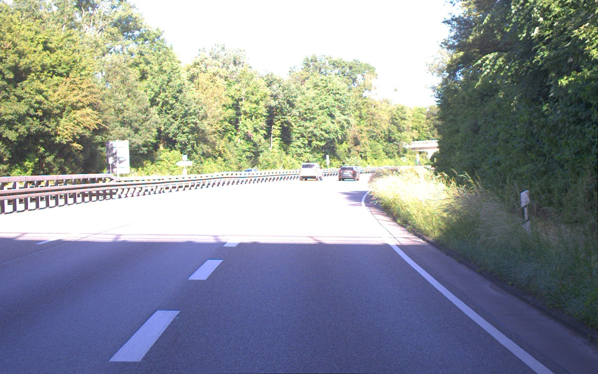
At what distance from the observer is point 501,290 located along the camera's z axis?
44.1 feet

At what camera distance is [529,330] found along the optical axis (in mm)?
10241

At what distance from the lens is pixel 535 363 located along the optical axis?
849cm

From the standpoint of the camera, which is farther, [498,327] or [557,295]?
[557,295]

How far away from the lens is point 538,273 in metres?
12.4

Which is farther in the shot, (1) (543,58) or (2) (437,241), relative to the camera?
(1) (543,58)

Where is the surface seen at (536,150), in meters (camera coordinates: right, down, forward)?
(6.45, -0.89, 28.80)

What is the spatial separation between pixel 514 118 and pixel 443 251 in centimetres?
1388

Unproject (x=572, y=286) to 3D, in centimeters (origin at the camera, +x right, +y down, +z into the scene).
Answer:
(292, 108, 1130)

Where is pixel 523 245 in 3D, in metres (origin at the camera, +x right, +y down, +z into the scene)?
(2.93, 0.79, 13.80)

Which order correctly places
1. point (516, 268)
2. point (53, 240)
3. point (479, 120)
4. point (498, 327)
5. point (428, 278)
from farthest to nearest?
point (479, 120) > point (53, 240) > point (428, 278) > point (516, 268) > point (498, 327)

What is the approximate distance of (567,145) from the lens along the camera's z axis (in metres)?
25.8

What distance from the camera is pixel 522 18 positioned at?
26051mm

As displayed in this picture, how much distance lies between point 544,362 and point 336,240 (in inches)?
539

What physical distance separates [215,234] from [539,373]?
15694mm

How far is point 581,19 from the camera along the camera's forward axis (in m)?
23.7

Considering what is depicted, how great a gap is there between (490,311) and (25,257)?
8904 millimetres

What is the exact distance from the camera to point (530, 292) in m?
12.5

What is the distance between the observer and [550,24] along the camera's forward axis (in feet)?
81.4

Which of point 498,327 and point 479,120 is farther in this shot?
point 479,120

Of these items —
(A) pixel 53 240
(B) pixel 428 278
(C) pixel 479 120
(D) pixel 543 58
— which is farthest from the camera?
(C) pixel 479 120

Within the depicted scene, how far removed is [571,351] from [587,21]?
47.4 ft

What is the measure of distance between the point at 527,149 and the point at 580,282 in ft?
60.0
